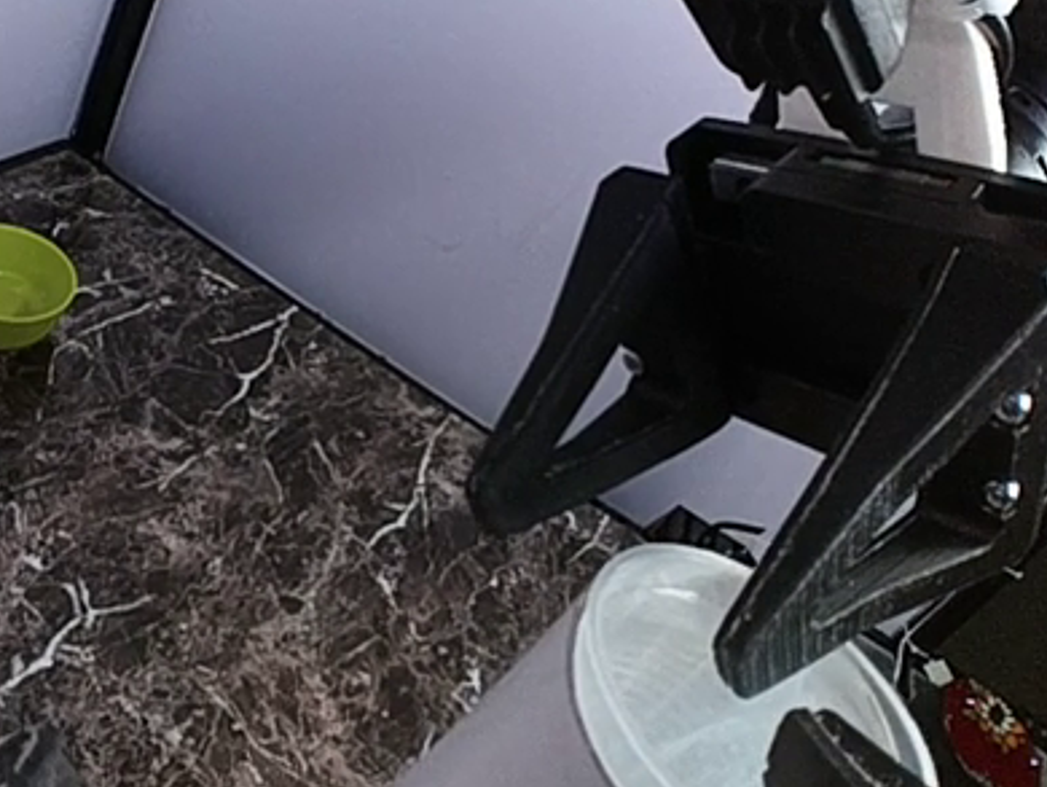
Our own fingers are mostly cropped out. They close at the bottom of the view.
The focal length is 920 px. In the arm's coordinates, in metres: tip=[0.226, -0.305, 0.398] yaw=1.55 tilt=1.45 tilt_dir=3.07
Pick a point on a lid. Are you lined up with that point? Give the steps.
Lid: pixel (680, 745)
Spot straight below the gripper: below the image
Offset right in the image: about 0.037 m
Offset up in the image: about 0.012 m
Image right, in the arm's axes = (cos(yaw), sin(yaw)) = (cos(1.55), sin(1.55)) = (0.021, 1.000)
Image up, in the arm's axes = (-sin(yaw), cos(yaw)) = (-1.000, 0.021)
Move = offset right * image right + offset up * image up = 0.037 * (0.021, 1.000) + 0.012 * (-1.000, 0.021) = (-0.011, 0.037) m
New position = tip + move = (0.226, -0.305) + (-0.011, 0.037) = (0.215, -0.268) m
Length of the move = sqrt((-0.011)^2 + 0.037^2) = 0.039 m
Lined up (within 0.02 m)? 0.039 >= 0.02, so no
